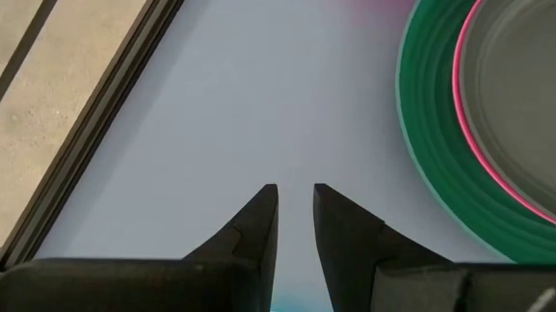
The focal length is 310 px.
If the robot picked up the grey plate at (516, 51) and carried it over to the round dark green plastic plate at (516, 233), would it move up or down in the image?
Down
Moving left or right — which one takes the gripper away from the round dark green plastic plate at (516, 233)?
Left
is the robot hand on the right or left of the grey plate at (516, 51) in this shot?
Left
